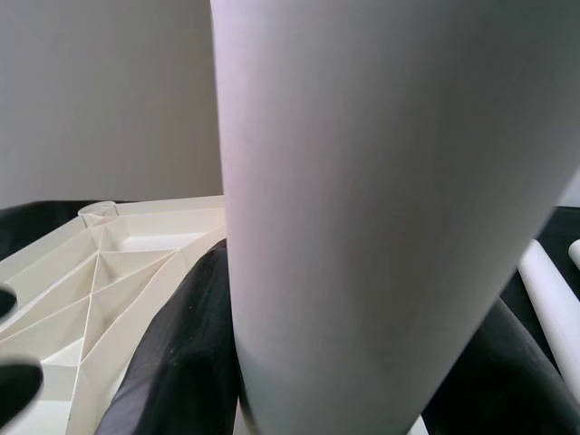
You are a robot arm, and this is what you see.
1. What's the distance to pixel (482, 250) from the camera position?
5.4 centimeters
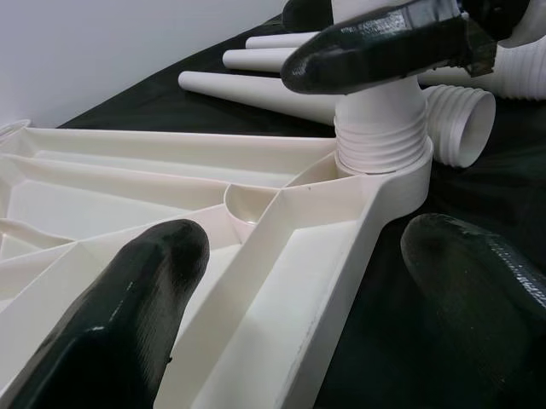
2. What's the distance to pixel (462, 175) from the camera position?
21.5 centimeters
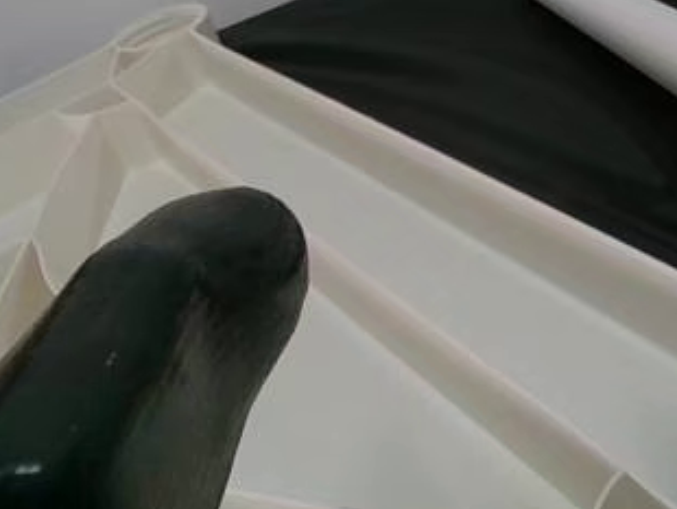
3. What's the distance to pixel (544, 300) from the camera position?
24.6 centimeters
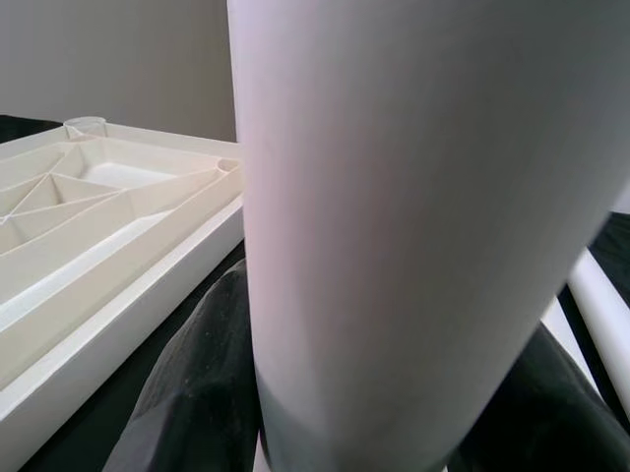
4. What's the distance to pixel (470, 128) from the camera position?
4.4 centimeters
